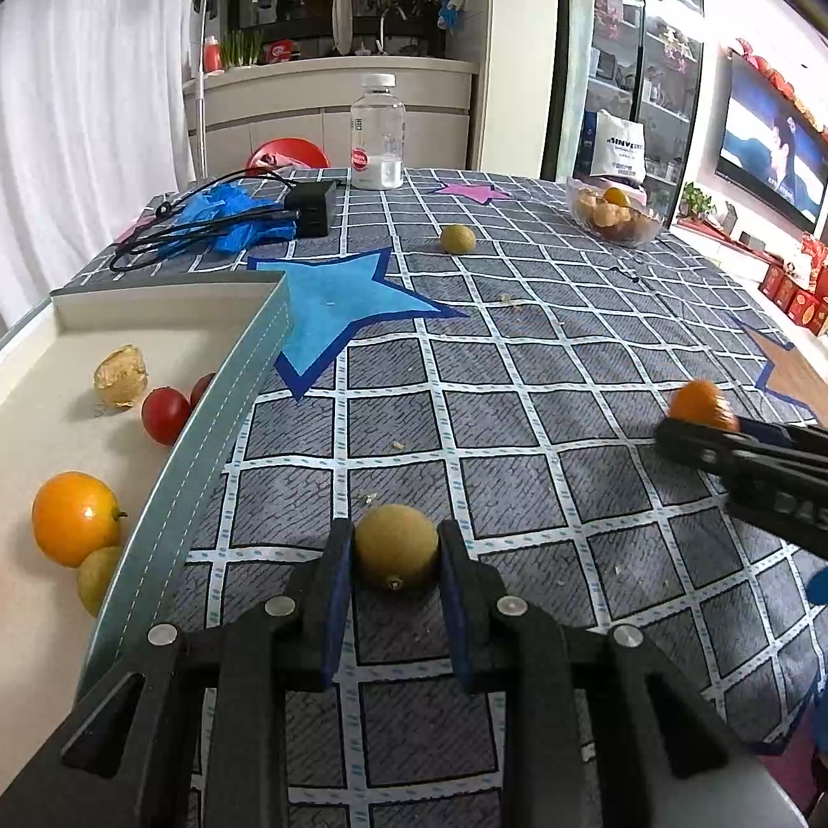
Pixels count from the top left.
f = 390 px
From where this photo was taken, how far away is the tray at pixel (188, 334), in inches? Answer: Looks like 7.9in.
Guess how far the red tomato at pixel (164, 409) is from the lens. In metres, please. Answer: 0.137m or so.
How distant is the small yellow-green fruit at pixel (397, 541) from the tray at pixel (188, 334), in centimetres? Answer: I get 17.8cm.
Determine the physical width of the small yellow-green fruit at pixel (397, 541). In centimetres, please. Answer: My estimate is 2.3cm.
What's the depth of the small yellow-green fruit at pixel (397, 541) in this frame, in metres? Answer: It's roughly 0.105m from the lens.
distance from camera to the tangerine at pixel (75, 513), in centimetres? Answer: Roughly 9.4cm from the viewpoint.
